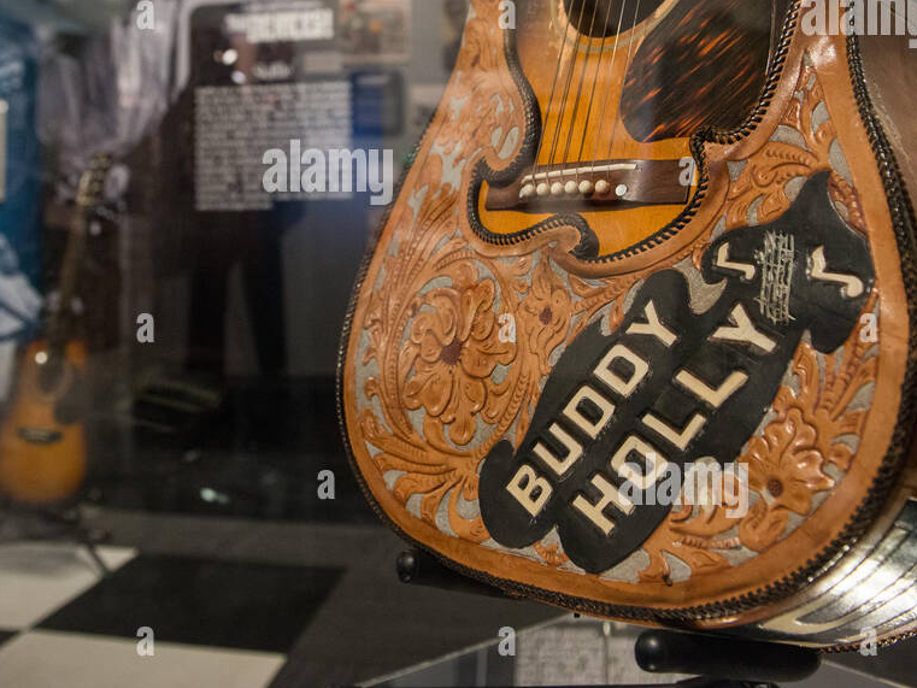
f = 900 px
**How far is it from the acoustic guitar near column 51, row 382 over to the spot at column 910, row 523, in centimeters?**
225.9 centimeters.

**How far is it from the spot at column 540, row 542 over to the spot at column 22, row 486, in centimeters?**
194.6 centimeters.

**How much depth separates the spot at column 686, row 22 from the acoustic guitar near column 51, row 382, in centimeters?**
163.0 centimeters.

